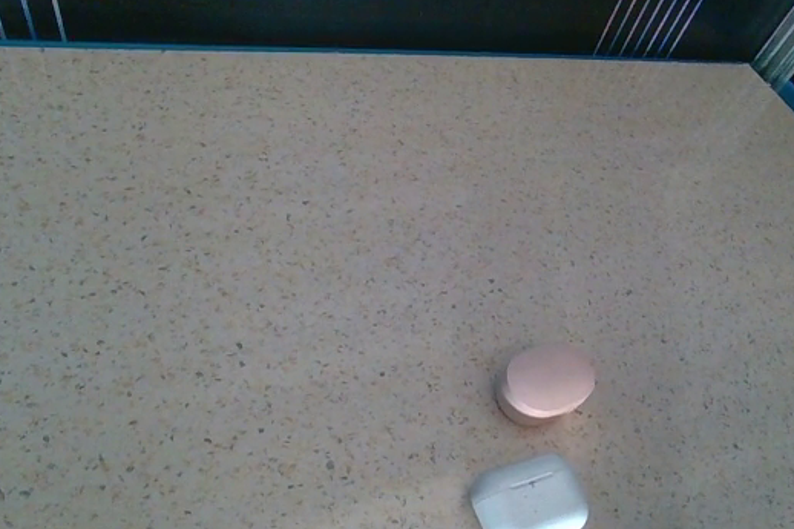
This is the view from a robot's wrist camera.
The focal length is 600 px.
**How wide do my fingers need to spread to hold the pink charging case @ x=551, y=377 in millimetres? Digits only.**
43

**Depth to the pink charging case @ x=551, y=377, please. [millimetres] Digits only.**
341

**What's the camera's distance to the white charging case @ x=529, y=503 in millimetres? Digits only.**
299

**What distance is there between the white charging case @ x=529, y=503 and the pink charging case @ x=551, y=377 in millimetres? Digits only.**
77

